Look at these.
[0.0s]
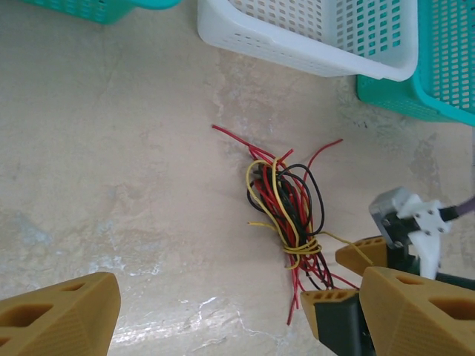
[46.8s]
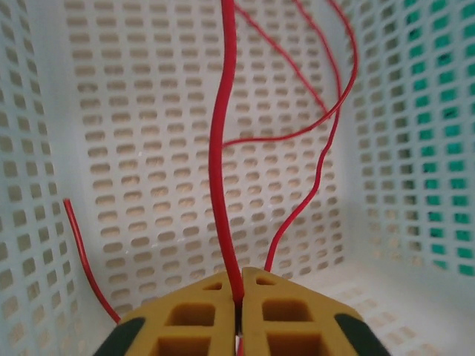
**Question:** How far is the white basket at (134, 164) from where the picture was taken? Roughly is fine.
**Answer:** around 0.18m

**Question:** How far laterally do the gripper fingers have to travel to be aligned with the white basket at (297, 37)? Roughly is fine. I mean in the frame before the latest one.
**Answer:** right by 0.05m

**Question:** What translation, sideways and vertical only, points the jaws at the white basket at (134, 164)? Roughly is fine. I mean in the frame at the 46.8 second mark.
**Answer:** left by 0.06m, then up by 0.00m

